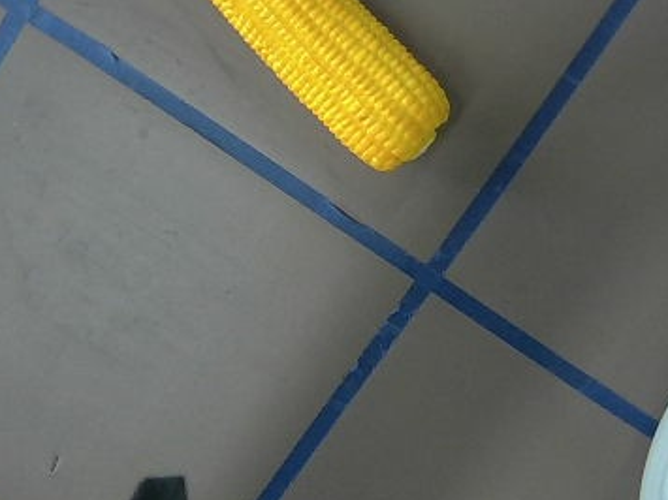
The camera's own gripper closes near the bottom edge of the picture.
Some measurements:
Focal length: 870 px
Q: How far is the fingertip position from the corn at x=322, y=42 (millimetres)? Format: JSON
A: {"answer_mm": 249}
